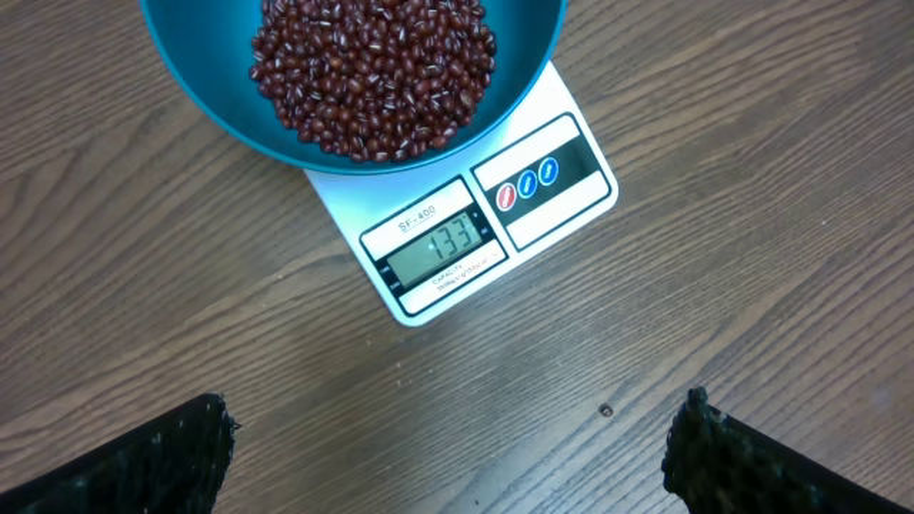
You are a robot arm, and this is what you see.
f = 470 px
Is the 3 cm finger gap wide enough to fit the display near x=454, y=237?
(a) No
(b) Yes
b

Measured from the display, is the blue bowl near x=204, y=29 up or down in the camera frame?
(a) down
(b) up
b

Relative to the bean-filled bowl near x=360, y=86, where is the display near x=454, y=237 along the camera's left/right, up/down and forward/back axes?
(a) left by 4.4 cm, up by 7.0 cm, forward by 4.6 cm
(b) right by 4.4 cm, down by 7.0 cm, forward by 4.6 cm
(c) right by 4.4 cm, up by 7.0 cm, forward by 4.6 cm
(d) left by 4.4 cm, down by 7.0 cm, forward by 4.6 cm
b

